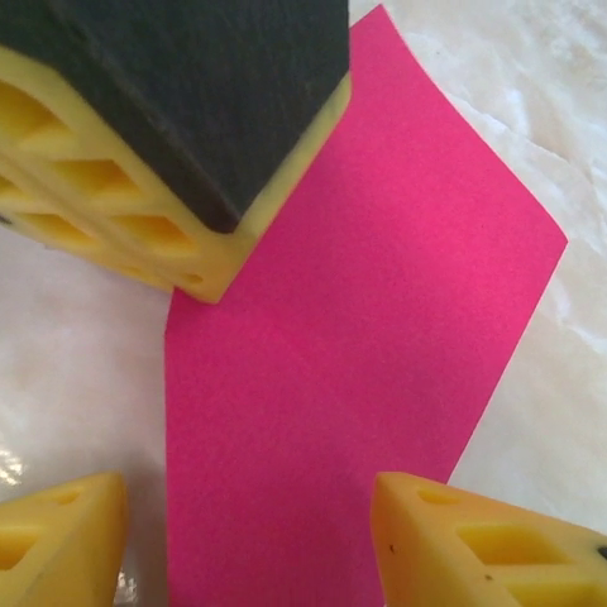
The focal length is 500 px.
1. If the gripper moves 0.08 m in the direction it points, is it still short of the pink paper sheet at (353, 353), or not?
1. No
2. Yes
1.
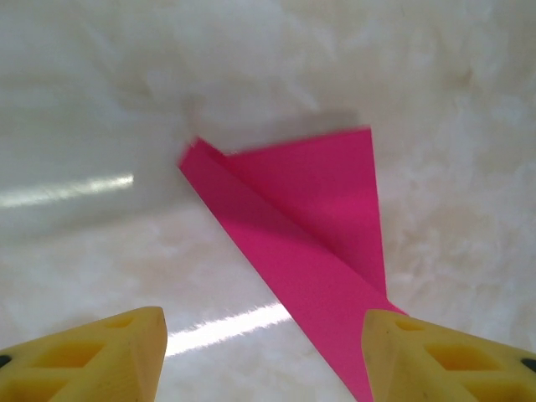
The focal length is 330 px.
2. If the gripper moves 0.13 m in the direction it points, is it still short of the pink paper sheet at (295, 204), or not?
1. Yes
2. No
2.
